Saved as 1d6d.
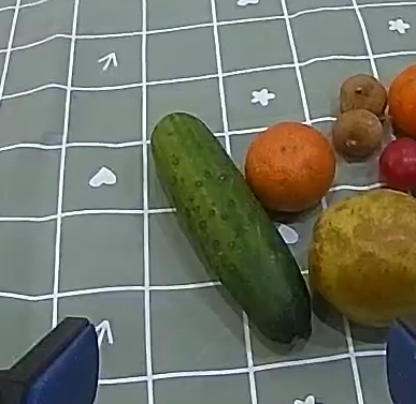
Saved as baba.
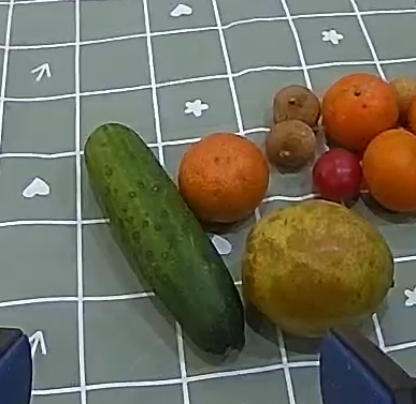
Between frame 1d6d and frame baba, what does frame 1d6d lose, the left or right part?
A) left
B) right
B
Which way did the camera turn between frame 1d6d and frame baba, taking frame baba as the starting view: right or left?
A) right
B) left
B
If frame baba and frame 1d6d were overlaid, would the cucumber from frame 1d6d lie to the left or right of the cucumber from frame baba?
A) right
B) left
A
